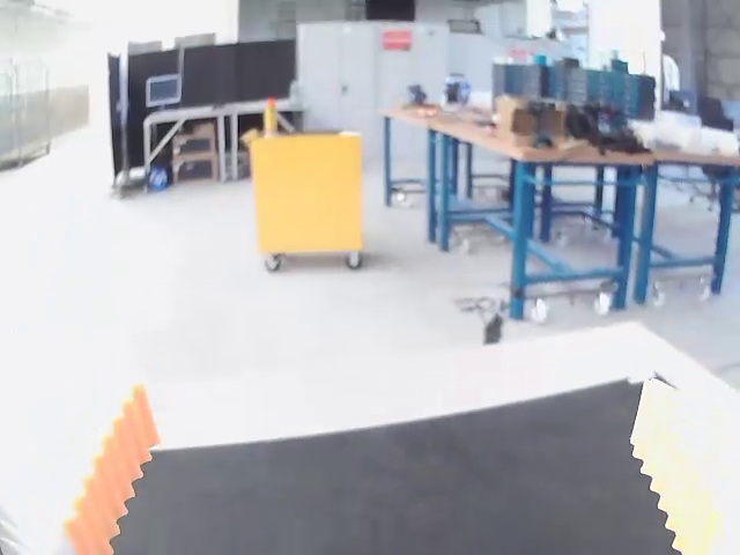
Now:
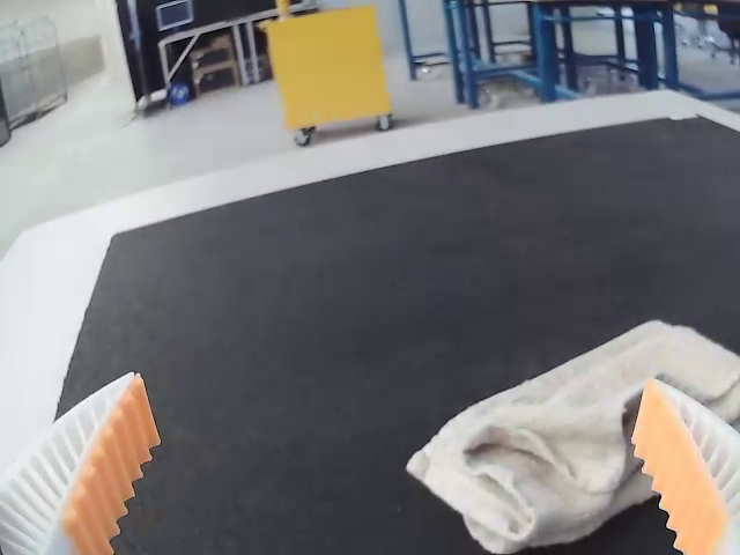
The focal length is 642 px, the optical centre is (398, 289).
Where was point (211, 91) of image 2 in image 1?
[188, 181]
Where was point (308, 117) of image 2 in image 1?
[280, 244]
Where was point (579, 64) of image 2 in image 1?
[555, 211]
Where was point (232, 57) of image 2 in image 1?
[214, 149]
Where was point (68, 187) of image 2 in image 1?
[40, 262]
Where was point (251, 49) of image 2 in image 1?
[233, 143]
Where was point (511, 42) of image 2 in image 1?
[490, 175]
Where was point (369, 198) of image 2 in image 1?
[340, 472]
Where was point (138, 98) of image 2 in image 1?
[117, 173]
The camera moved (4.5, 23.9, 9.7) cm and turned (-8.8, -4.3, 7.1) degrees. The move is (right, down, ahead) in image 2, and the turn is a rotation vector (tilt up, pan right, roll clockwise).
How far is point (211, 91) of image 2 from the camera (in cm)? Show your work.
In image 1: (188, 181)
Lens distortion: too large to triangulate
Depth ≈ 650.4 cm
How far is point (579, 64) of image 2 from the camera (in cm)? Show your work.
In image 1: (555, 211)
Lens distortion: too large to triangulate
Depth ≈ 428.5 cm
